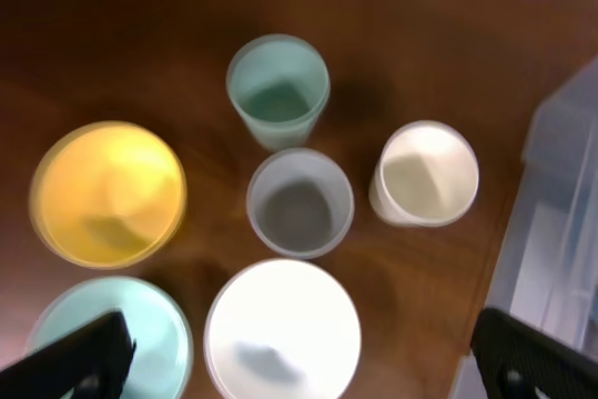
(1) Along the gripper's pointing direction, would the mint cup at pixel [276, 77] lie beyond a 60 centimetres advance?
(A) No
(B) Yes
Solution: (A)
(2) Advance the TCP 10 centimetres along its approach direction: would it remain short of the grey cup at pixel [301, 199]?
(A) Yes
(B) No
Solution: (A)
(3) how do i move the hand so it points straight at the mint cup at pixel [276, 77], left/right and up/down
(A) right: 2.7 centimetres; down: 2.9 centimetres
(B) left: 2.7 centimetres; up: 2.9 centimetres
(C) right: 2.7 centimetres; up: 2.9 centimetres
(D) left: 2.7 centimetres; down: 2.9 centimetres
Solution: (B)
(4) Relative to the hand, does the pale blue bowl at pixel [158, 327] fall on the left or right?
(A) right
(B) left
Solution: (B)
